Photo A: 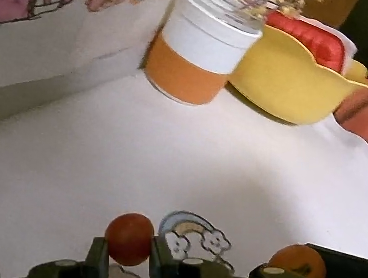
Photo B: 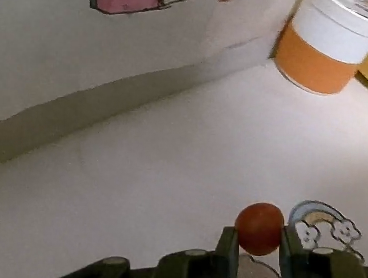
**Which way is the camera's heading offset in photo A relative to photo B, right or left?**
Right.

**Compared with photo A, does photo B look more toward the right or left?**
Left.

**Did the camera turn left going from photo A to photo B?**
Yes.

